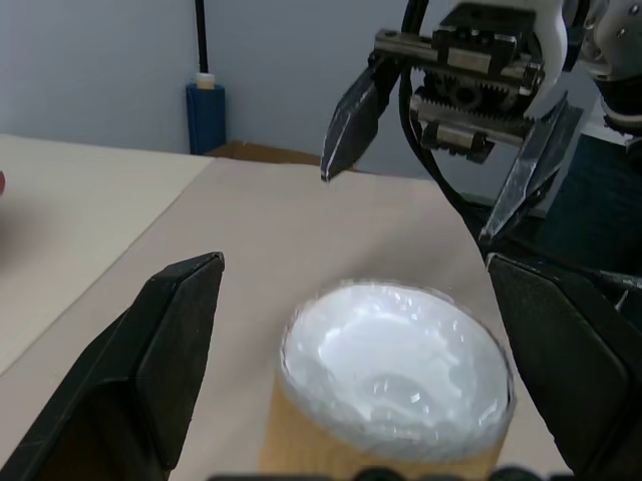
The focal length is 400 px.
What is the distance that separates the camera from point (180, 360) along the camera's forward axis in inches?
2.81

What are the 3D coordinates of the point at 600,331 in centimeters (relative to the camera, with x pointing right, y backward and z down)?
(4.5, -6.4, 1.4)

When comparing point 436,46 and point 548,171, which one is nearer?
point 548,171

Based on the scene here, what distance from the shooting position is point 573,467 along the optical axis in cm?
6.8

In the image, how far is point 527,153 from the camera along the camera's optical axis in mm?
140

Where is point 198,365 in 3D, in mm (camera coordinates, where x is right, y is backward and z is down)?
(-25, -81, 25)

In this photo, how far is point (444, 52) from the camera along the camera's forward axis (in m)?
0.161

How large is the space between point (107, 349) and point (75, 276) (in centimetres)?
35.8

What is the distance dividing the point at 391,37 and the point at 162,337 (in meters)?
0.162

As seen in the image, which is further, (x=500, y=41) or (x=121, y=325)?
(x=500, y=41)

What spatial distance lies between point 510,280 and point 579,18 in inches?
5.75

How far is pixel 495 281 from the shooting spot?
9.8 centimetres

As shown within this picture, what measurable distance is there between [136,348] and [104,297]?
1.059ft

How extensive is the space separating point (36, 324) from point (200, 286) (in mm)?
303

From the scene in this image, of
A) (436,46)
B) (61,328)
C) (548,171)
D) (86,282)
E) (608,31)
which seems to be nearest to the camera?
(548,171)

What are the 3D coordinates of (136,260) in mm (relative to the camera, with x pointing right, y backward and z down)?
(-183, -391, 17)

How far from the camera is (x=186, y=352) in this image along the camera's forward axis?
74mm

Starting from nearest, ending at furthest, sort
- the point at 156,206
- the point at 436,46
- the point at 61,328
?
the point at 436,46 → the point at 61,328 → the point at 156,206

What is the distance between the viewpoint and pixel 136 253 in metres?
0.401

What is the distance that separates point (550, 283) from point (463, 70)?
0.385 feet

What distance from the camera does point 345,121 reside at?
0.166 m

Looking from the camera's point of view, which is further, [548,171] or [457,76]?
[457,76]

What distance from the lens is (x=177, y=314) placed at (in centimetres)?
7.1
